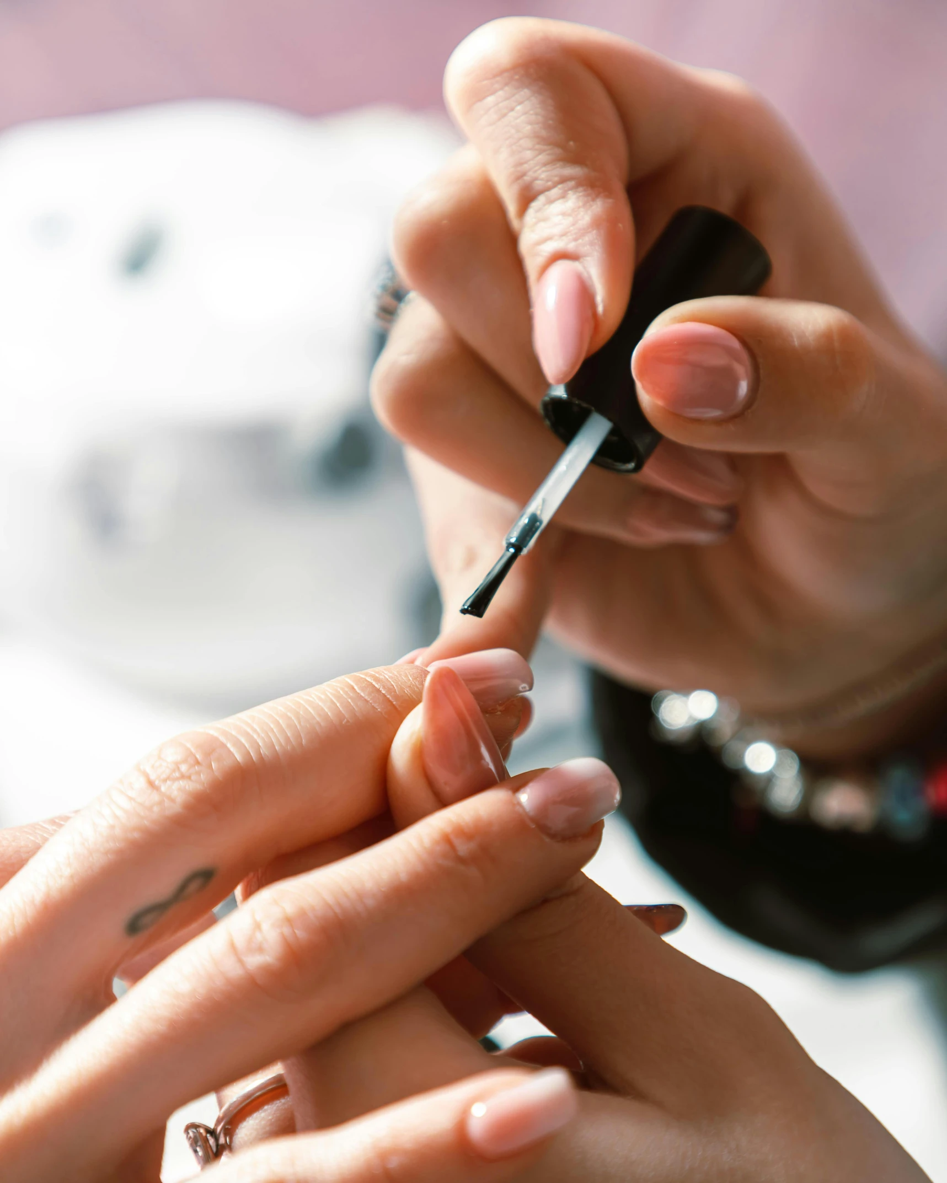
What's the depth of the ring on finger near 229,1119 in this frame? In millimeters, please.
168 mm
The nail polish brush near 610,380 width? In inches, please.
0.6 in
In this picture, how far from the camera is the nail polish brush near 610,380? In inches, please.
7.4 in
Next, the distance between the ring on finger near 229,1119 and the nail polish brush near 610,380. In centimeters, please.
10.4 cm
